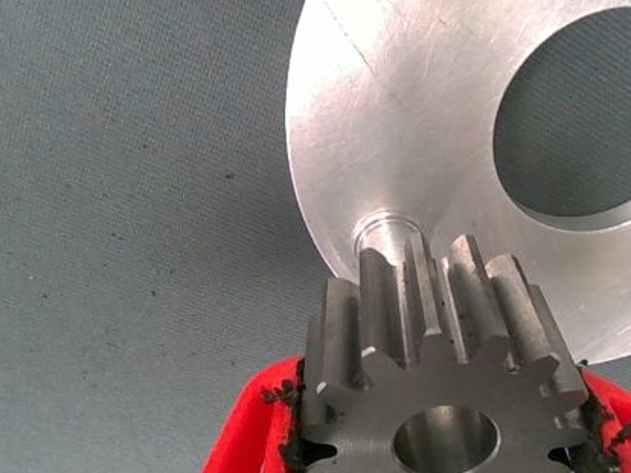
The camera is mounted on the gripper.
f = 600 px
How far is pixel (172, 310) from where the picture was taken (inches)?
6.2

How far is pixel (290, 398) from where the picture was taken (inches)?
3.3

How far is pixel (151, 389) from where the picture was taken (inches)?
6.7

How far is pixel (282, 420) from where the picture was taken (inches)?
3.2

